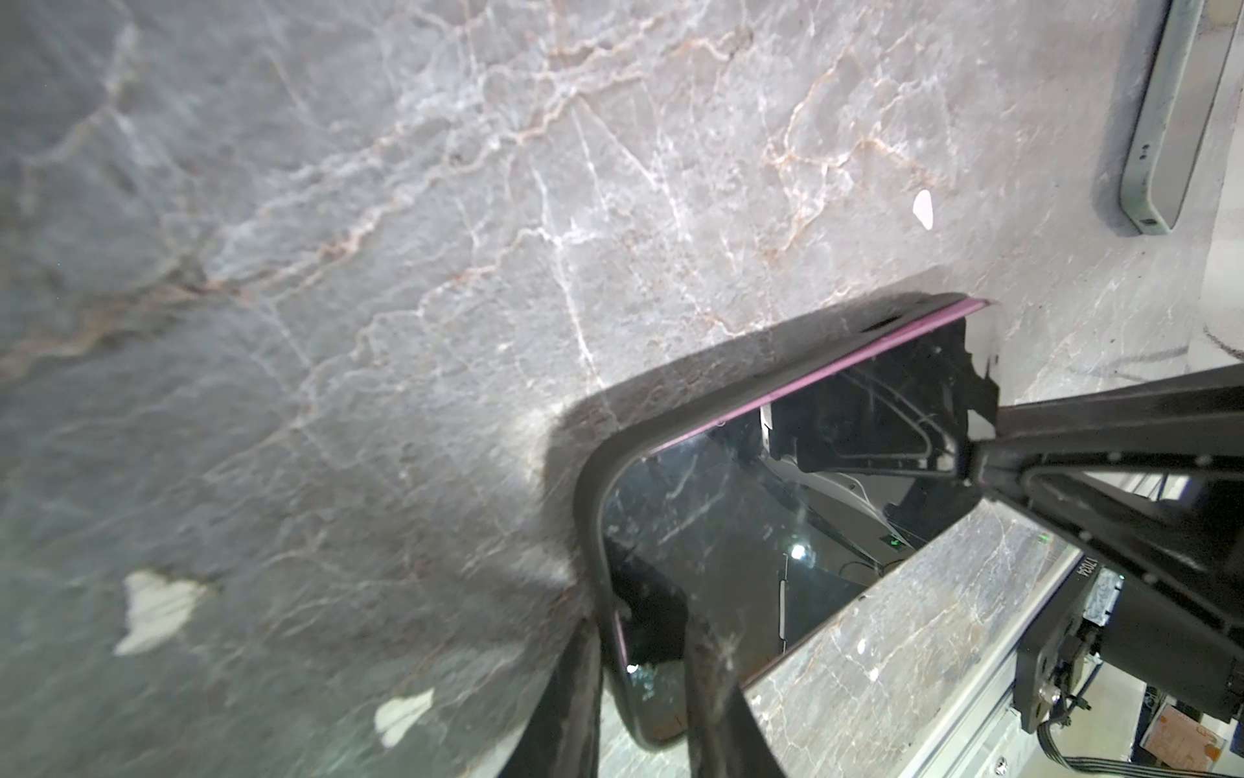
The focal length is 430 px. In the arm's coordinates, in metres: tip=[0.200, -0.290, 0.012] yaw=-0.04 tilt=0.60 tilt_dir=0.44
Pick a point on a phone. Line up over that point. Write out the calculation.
Phone: pixel (727, 539)
Going straight down, the gripper lands at: (633, 635)
Error right in the image ≈ 0.021 m
Error up in the image ≈ 0.019 m
Image right, in the arm's axes = (cos(yaw), sin(yaw)) = (cos(-0.04), sin(-0.04)) = (0.999, -0.040)
Image up, in the arm's axes = (-sin(yaw), cos(yaw)) = (0.040, 0.999)
Move = error right × image right + error up × image up = 0.021 × (0.999, -0.040) + 0.019 × (0.040, 0.999) = (0.022, 0.018) m
Target = tip + move = (0.200, -0.290) + (0.022, 0.018) = (0.222, -0.272) m
Distance to move = √(0.022² + 0.018²) = 0.028 m
Lined up to begin with (within 0.02 m)? 0.028 ≥ 0.02, so no
